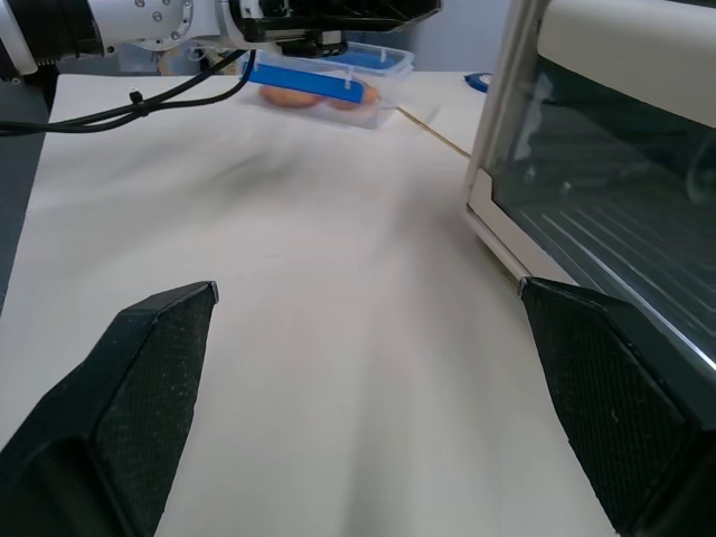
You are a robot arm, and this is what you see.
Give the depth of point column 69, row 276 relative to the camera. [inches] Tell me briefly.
The camera sees point column 69, row 276 at a depth of 10.4 inches.
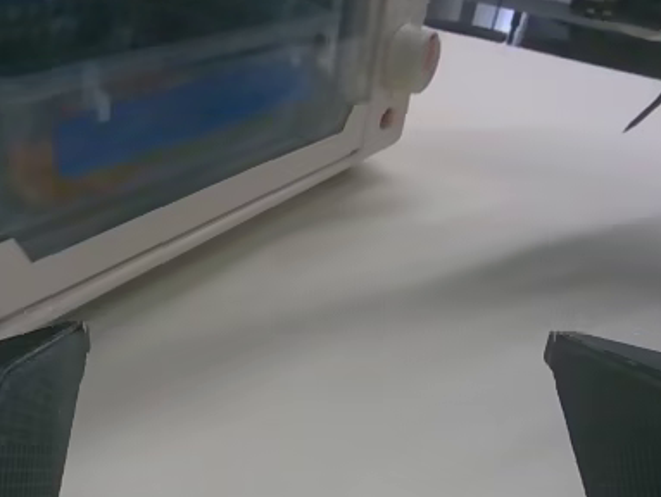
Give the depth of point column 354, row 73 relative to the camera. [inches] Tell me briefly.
The camera sees point column 354, row 73 at a depth of 14.6 inches.
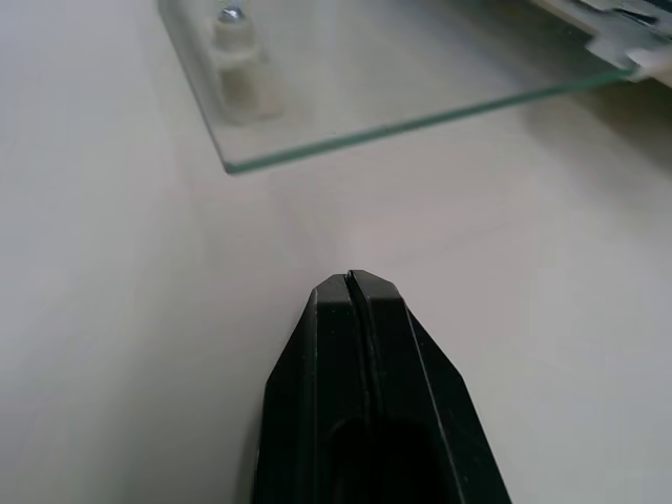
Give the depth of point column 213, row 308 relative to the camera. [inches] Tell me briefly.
The camera sees point column 213, row 308 at a depth of 4.0 inches.
